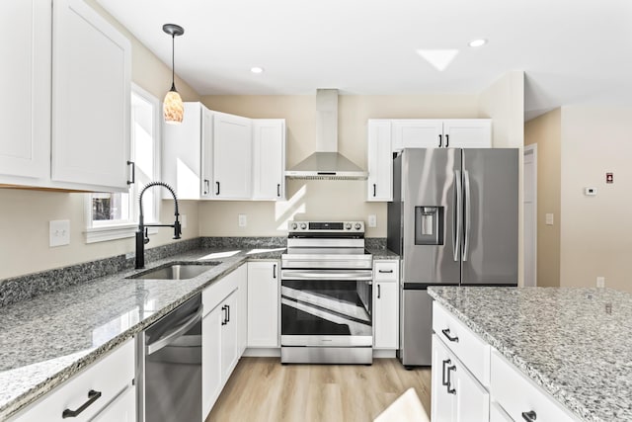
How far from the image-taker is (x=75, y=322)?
3.94ft

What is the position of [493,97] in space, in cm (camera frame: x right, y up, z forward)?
(167, 107, 324)

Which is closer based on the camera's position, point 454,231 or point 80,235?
point 80,235

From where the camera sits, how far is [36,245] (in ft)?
5.21

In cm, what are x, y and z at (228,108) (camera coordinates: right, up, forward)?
(-92, 108, 363)

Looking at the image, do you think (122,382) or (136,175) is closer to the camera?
(122,382)

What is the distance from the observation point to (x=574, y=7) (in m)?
2.04

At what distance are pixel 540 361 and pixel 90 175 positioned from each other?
67.4 inches

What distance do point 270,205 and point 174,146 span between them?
3.77 feet

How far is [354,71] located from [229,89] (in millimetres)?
1280

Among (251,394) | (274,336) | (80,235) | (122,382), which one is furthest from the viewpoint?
(274,336)

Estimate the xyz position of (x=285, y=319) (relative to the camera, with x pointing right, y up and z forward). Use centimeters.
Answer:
(-26, -92, 293)

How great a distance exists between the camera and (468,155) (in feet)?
9.16

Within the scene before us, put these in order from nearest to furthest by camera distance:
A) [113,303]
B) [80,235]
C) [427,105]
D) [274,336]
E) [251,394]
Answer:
1. [113,303]
2. [80,235]
3. [251,394]
4. [274,336]
5. [427,105]

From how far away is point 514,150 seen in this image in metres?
2.80

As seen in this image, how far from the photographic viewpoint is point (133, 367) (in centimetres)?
123

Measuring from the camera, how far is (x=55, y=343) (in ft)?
3.34

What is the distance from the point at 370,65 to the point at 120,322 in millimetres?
2583

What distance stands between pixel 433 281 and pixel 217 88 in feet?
8.88

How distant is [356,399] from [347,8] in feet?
8.32

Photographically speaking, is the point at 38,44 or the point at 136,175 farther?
the point at 136,175

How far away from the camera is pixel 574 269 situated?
4062mm

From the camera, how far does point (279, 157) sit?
3348 millimetres
